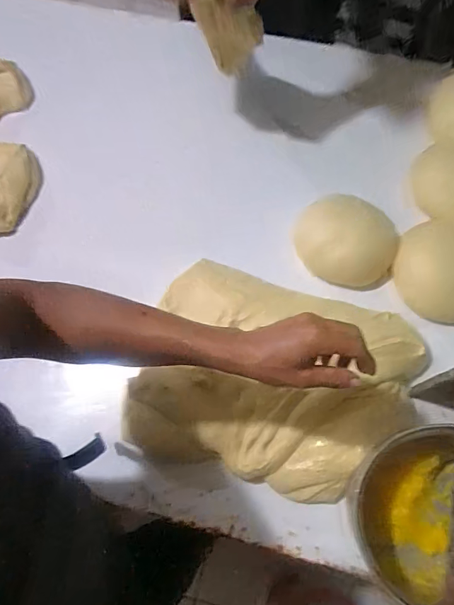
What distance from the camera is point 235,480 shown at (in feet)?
2.14

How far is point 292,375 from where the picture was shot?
1.394ft

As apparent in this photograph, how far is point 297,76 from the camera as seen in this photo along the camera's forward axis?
108.6 centimetres

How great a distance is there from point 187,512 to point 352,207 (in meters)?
0.57

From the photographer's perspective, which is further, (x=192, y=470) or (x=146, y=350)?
(x=192, y=470)

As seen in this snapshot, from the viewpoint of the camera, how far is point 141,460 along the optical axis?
667 mm

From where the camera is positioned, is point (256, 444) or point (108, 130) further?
point (108, 130)

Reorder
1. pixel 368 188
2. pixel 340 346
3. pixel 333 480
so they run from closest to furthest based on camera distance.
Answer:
pixel 340 346 → pixel 333 480 → pixel 368 188

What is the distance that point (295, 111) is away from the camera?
90.2 centimetres

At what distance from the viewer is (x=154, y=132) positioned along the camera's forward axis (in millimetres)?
1089

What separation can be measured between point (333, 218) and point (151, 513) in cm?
57.0

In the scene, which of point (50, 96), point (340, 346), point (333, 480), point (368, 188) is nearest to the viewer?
point (340, 346)

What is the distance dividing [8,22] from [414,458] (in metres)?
1.28

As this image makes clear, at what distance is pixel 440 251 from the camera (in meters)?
0.70

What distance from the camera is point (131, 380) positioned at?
2.194 feet

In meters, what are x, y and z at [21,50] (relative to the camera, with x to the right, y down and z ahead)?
(-0.491, -0.600, 1.069)

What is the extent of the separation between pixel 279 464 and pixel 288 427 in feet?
0.19

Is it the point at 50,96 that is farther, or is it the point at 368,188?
the point at 50,96

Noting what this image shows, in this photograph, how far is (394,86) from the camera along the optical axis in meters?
0.90

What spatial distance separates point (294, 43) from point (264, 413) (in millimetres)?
849

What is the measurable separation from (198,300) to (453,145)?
0.56m

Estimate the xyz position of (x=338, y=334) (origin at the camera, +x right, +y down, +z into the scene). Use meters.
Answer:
(0.111, 0.033, 0.417)

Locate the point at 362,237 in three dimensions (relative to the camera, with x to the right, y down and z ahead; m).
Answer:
(0.230, -0.107, 0.718)
